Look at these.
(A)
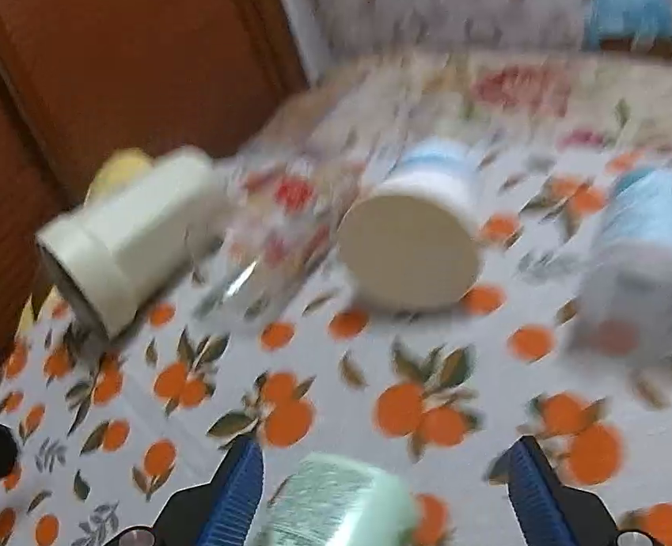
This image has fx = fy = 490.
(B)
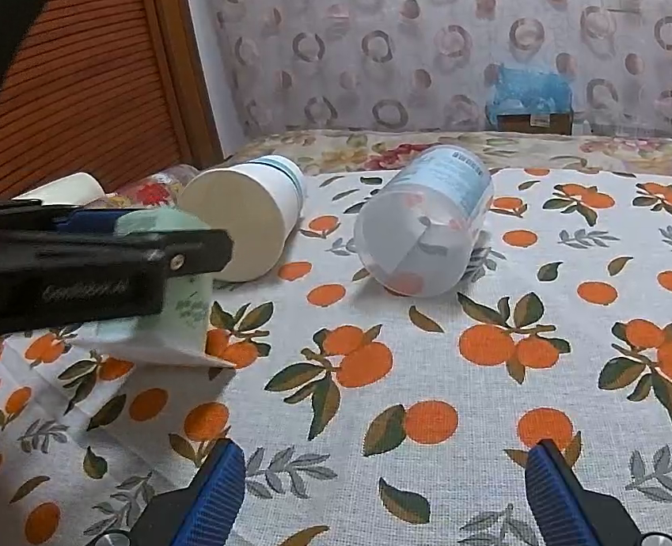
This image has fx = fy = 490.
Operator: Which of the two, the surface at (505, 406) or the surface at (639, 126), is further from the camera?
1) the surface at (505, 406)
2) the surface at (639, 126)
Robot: 2
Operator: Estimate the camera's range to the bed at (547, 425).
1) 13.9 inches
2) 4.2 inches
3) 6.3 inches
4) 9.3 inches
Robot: 3
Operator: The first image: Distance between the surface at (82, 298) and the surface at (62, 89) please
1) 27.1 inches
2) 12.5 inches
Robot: 1
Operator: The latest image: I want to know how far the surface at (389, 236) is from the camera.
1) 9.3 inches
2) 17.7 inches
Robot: 1
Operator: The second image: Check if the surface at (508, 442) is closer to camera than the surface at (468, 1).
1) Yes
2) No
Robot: 1
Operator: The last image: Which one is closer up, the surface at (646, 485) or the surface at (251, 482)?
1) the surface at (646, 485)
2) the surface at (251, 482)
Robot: 1
